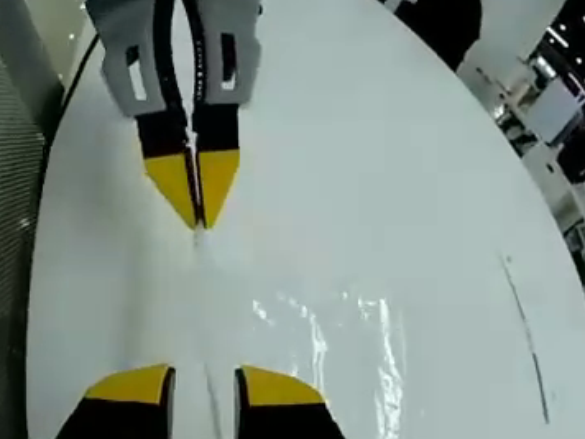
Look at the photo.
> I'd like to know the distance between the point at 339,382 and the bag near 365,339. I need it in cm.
roughly 4.5cm
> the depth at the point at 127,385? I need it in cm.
The depth is 8.0cm.
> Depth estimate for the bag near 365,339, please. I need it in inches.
The camera is 10.5in from the bag near 365,339.
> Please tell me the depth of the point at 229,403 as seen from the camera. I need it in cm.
Depth: 18.8cm.
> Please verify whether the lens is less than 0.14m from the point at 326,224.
No
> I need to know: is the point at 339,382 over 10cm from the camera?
Yes
